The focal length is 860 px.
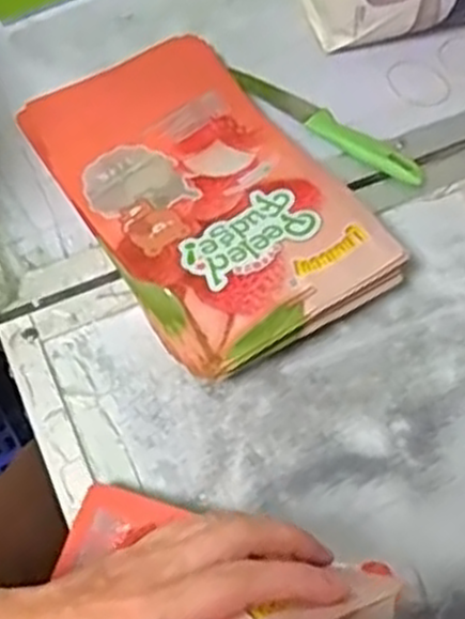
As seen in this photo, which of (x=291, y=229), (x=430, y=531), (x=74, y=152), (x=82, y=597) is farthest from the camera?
(x=74, y=152)

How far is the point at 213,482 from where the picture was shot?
0.552 m

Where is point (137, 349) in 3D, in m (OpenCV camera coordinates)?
(-0.067, 0.028, 0.599)

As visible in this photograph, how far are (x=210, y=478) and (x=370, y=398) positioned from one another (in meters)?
0.121

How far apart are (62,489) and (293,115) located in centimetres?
35.2

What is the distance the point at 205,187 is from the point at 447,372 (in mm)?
215

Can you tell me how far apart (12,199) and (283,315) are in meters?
0.243

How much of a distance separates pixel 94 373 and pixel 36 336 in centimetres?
5.1

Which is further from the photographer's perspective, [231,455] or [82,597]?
[231,455]

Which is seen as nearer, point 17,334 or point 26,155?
point 17,334

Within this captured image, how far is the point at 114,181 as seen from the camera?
63.7 centimetres

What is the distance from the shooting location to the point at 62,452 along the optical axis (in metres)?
0.557

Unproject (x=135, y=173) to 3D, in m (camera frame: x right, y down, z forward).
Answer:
(-0.073, -0.101, 0.641)

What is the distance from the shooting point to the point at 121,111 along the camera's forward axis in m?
0.677

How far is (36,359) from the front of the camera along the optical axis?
592 millimetres

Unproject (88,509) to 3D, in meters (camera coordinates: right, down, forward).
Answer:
(-0.088, 0.122, 0.515)

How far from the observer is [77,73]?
71.9cm

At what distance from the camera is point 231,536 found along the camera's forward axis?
1.317 feet

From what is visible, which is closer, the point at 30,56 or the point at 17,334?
the point at 17,334

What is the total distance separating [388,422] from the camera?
57.2cm

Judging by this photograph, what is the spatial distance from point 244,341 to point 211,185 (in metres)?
0.141

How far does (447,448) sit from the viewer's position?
1.846ft

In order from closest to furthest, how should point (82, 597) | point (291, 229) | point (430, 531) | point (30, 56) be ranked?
point (82, 597), point (430, 531), point (291, 229), point (30, 56)
